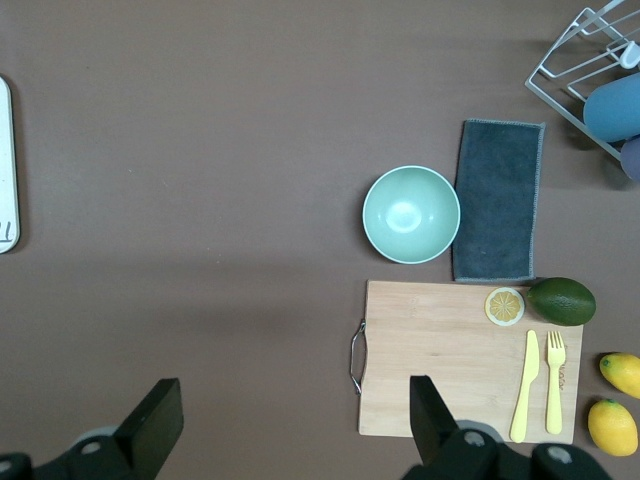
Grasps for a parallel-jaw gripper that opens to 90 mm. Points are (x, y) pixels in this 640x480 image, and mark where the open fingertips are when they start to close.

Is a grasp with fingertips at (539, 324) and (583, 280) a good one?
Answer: Yes

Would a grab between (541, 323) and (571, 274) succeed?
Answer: Yes

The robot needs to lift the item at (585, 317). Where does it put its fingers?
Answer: [[548, 329], [568, 271]]

